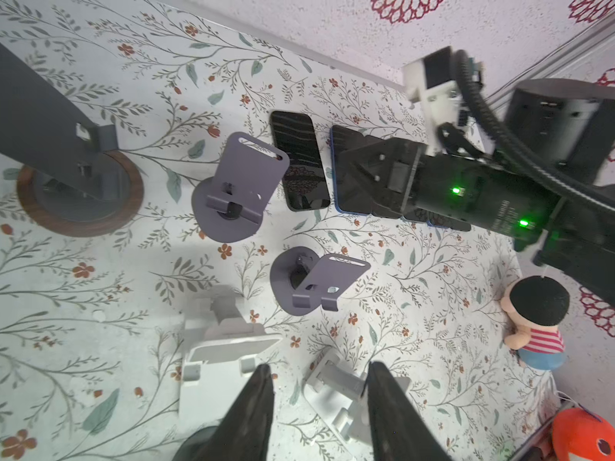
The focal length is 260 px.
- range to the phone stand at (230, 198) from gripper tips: 22.0 centimeters.
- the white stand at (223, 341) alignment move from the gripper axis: 6.7 centimeters left, 5.7 centimeters down.
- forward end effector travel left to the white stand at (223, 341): 6.7 centimeters.
